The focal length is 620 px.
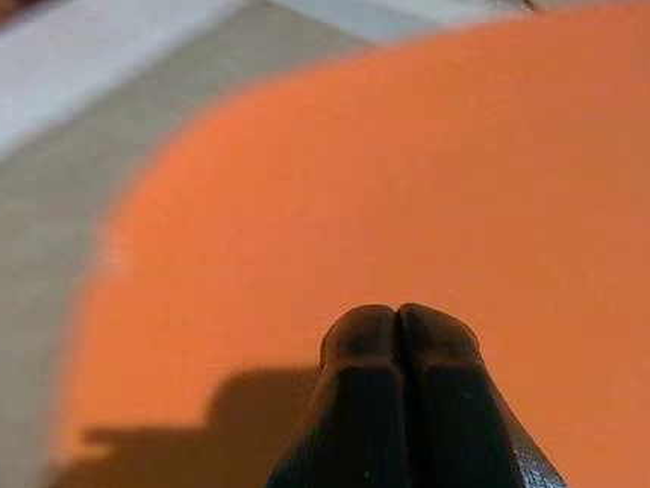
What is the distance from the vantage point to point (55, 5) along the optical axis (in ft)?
1.130

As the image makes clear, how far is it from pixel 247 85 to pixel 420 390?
0.591 feet

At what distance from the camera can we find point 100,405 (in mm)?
140

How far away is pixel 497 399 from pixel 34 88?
275 mm

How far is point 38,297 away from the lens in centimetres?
18.4

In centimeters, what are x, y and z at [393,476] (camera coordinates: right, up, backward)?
(0.7, -2.3, -5.9)

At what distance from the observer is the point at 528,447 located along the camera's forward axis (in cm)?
6.7

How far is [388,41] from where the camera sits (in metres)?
0.224

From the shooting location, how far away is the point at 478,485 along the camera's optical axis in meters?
0.060

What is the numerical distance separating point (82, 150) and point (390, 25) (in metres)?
0.124

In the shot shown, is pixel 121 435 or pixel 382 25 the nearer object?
pixel 121 435

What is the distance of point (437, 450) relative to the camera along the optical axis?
0.063 meters

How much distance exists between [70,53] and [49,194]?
0.359 feet

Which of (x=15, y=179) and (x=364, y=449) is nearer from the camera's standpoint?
(x=364, y=449)

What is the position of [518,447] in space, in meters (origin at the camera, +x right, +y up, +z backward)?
(0.022, -0.023, -0.066)

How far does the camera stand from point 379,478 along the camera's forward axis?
0.193 ft

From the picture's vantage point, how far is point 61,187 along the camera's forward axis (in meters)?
0.219

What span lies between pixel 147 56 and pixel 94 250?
5.02 inches

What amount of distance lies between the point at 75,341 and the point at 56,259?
0.163 ft

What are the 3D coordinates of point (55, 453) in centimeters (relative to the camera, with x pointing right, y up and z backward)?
(-6.1, -4.8, -13.6)

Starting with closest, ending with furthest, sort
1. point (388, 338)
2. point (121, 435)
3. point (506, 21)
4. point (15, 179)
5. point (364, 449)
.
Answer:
point (364, 449), point (388, 338), point (121, 435), point (506, 21), point (15, 179)

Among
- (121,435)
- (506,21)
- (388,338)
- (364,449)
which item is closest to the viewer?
(364,449)

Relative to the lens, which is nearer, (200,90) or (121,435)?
(121,435)
